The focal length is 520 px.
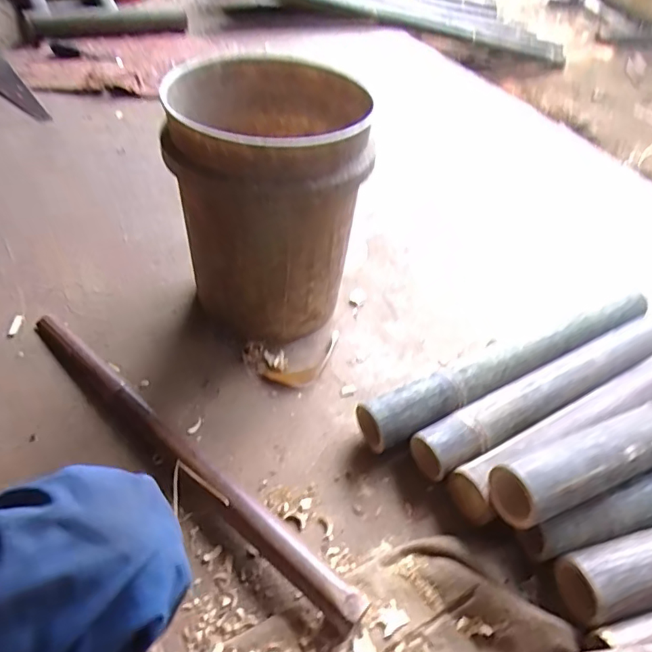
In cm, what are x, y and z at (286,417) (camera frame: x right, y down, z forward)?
(-6.0, 14.0, 79.3)

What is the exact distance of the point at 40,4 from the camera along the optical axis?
1.65m

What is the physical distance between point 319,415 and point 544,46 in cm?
224.4

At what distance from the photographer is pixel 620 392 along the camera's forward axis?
2.600 feet

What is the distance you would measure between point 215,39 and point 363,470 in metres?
1.44

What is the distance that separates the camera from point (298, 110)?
2.777ft

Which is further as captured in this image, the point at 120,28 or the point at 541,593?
the point at 120,28

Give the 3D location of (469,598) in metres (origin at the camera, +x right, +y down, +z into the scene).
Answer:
(0.172, 0.326, 0.619)

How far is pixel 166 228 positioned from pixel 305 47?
939 mm

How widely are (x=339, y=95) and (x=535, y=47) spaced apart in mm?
1904

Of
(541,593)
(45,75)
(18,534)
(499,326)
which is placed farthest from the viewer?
(45,75)

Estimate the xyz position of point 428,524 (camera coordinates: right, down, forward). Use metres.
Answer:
(0.138, 0.268, 0.700)

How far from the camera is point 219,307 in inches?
34.50

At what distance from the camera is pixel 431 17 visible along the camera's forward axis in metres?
2.11

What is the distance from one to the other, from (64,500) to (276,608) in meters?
0.35

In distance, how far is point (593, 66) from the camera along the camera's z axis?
2351 mm

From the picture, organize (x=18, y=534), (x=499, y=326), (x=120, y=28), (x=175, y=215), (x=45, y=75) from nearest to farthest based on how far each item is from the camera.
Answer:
(x=18, y=534) → (x=499, y=326) → (x=175, y=215) → (x=45, y=75) → (x=120, y=28)

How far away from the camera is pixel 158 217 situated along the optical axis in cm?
112.0

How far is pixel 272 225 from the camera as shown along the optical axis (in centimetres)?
73.2

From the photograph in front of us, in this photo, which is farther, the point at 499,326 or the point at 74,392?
the point at 499,326

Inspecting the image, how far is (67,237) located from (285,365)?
0.71 metres

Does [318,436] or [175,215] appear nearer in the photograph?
[318,436]

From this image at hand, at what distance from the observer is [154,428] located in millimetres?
729
